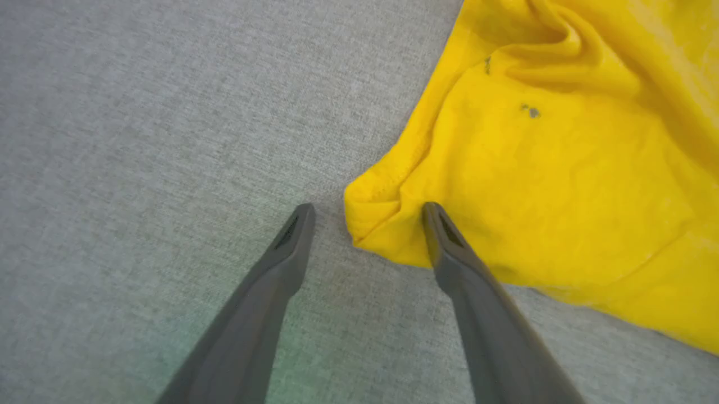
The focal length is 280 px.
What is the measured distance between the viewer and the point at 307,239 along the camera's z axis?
92 millimetres

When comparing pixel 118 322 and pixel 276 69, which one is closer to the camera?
pixel 118 322

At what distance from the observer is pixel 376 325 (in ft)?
0.31

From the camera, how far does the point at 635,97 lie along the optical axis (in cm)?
11.3

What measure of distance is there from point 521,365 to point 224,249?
0.299 ft

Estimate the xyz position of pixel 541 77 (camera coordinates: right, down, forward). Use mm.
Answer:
(78, -49, 114)

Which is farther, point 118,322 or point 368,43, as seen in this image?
point 368,43

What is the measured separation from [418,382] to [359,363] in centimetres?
2.1

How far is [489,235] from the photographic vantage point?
0.10 m

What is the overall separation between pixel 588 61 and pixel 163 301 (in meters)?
0.19

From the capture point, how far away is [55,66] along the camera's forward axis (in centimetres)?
10.7

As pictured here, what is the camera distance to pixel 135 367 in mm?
85

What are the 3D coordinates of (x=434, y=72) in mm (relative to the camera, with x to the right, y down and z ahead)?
(33, -51, 116)

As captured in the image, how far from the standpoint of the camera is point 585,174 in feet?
0.35

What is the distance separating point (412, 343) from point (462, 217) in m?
0.05

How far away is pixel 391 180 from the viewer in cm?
10.5

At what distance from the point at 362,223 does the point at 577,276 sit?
0.08 meters

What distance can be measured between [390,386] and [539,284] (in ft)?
0.21

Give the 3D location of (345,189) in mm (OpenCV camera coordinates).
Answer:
(-5, -1, 103)

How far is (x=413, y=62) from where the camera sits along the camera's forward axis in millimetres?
119
